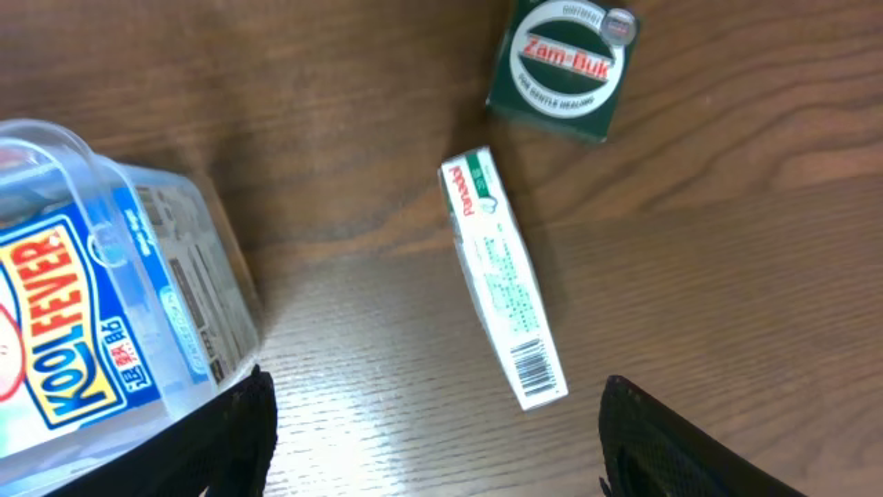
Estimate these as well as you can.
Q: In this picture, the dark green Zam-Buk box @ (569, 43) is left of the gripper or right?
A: right
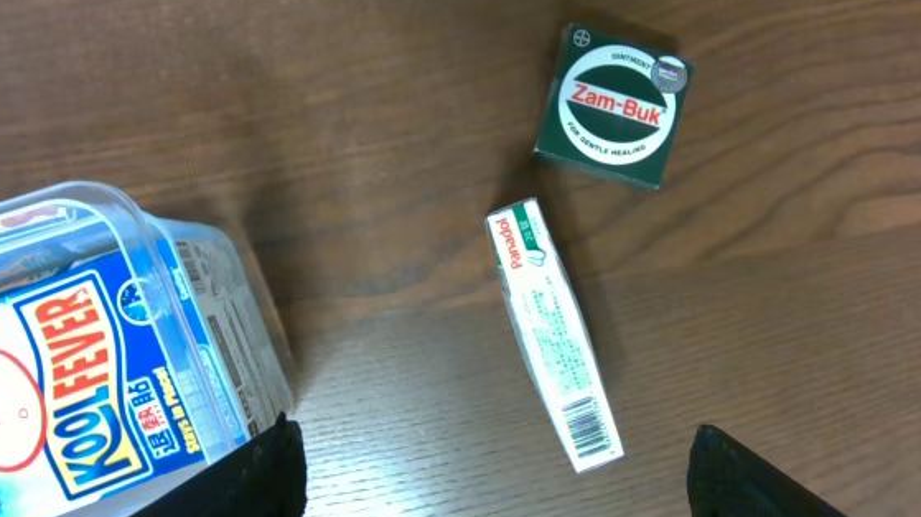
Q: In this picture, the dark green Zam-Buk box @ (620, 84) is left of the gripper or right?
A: right
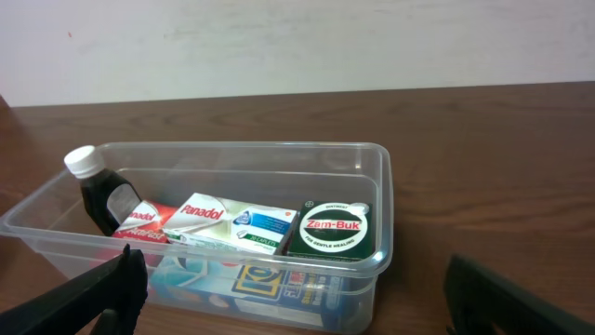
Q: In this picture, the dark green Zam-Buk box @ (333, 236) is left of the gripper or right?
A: right
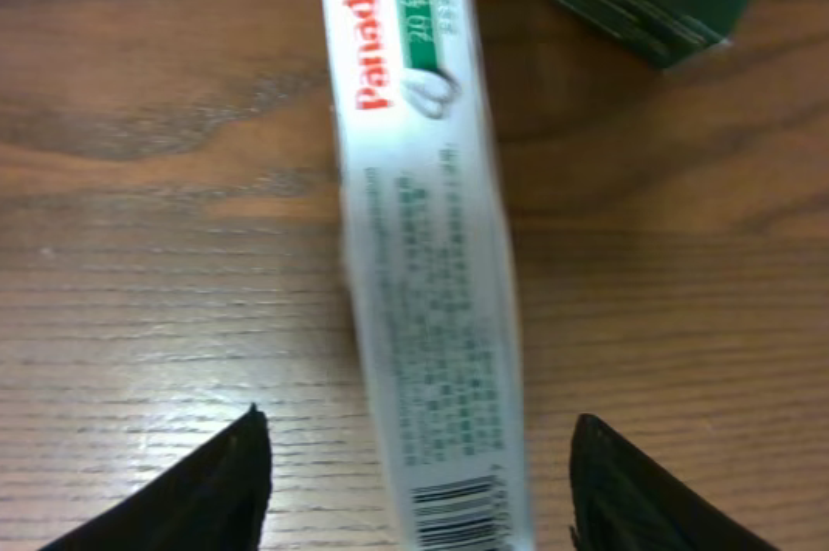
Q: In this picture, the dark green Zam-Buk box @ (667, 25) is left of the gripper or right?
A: right
